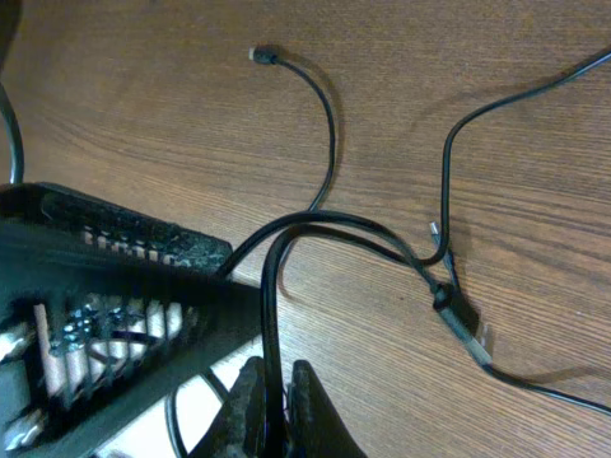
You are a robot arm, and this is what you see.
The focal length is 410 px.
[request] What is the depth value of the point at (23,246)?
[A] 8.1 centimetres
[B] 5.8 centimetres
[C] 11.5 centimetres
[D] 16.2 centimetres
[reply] [A] 8.1 centimetres
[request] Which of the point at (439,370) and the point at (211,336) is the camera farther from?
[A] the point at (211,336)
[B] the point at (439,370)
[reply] [B] the point at (439,370)
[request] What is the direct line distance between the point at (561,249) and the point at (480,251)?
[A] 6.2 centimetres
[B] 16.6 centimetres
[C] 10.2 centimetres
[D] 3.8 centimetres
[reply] [D] 3.8 centimetres
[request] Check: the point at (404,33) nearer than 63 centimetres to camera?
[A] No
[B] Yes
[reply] [B] Yes
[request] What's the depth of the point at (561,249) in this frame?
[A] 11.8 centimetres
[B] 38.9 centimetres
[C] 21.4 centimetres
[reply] [C] 21.4 centimetres
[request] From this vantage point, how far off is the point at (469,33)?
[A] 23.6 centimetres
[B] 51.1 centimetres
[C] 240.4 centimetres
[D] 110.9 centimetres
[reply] [A] 23.6 centimetres
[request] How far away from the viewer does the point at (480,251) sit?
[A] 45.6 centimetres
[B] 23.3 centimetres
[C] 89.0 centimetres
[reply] [B] 23.3 centimetres
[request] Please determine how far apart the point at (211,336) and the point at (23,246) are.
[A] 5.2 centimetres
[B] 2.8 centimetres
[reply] [A] 5.2 centimetres
